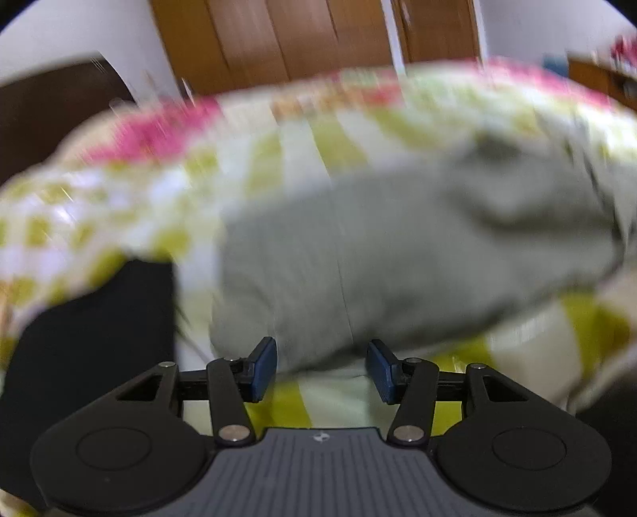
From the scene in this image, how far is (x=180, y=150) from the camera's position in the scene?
58.1 cm

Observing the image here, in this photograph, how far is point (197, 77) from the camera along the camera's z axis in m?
1.812

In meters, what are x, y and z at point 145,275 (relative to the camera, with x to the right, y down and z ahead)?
(-0.163, -0.001, 0.243)

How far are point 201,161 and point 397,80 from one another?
2.075ft

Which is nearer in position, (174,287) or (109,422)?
(109,422)

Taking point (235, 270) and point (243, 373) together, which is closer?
point (243, 373)

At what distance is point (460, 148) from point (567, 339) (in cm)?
27.5

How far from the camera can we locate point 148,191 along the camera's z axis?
0.424 meters

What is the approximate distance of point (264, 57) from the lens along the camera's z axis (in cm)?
178.6

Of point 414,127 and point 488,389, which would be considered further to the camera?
point 414,127

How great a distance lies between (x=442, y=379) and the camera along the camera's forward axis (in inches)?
3.71

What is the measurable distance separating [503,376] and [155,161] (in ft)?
2.241

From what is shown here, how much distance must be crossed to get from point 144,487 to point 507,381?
101 mm

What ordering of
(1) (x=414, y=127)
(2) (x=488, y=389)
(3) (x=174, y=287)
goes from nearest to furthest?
(2) (x=488, y=389) < (3) (x=174, y=287) < (1) (x=414, y=127)

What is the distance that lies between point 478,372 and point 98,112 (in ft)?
4.668

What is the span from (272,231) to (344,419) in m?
0.151

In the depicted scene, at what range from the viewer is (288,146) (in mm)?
454

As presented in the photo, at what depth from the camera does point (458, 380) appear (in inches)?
3.62

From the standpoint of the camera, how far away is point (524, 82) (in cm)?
58.1

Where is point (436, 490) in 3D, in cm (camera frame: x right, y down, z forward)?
(2.2, 4.0, 4.2)

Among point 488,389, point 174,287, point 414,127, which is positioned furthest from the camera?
point 414,127

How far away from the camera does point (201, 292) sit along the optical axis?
0.803 feet

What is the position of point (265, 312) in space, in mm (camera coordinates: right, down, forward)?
(-33, 22, 175)
